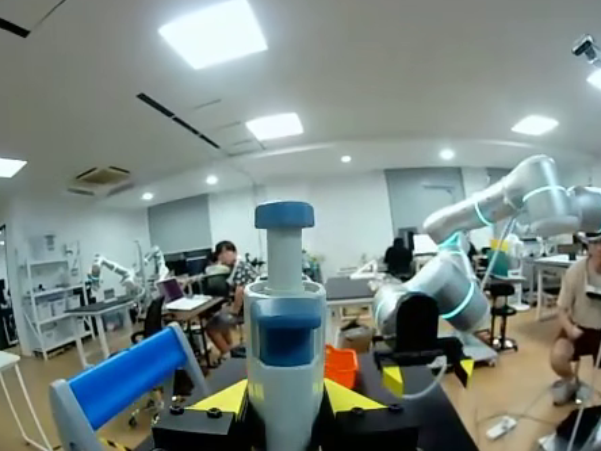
Along the camera's viewing axis, the surface at (121, 324) is 4.4 meters out.
Along the camera's viewing axis, the surface at (406, 130) is 3.8 meters out.
Along the camera's viewing axis, the surface at (161, 337) is 0.4 meters out.
Along the camera's viewing axis, the surface at (77, 75) is 1.5 meters out.
Along the camera's viewing axis, the surface at (126, 396) is 0.3 meters out.
